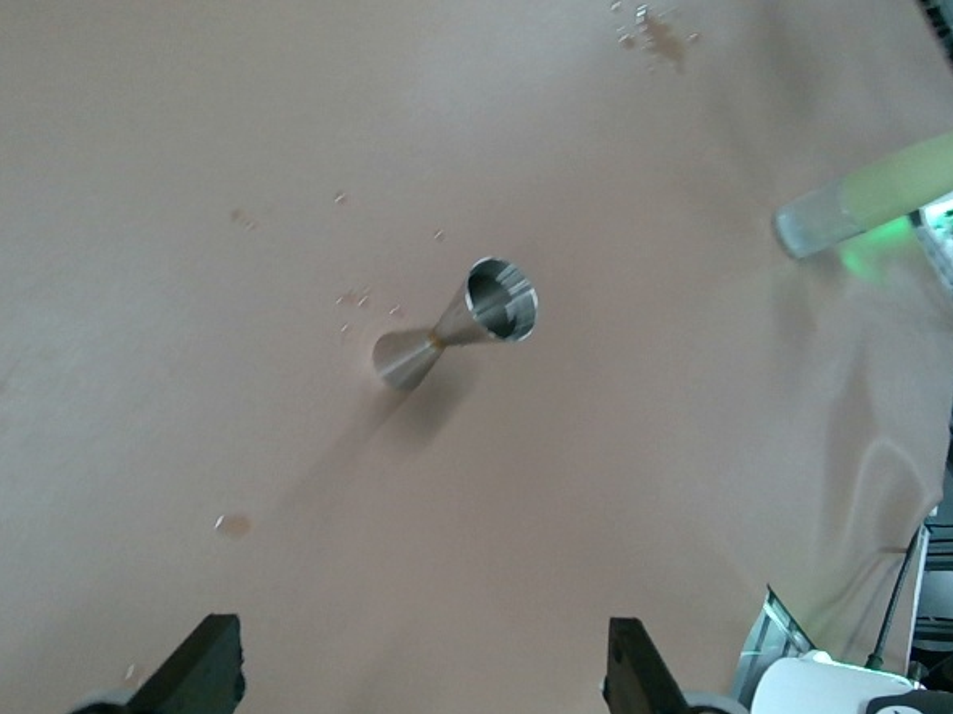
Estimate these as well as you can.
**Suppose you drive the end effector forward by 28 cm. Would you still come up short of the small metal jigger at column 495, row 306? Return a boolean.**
False

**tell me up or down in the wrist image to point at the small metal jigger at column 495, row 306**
up

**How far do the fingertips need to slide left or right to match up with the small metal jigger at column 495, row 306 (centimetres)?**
right by 2.6

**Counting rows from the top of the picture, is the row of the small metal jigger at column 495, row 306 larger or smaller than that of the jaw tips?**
Smaller

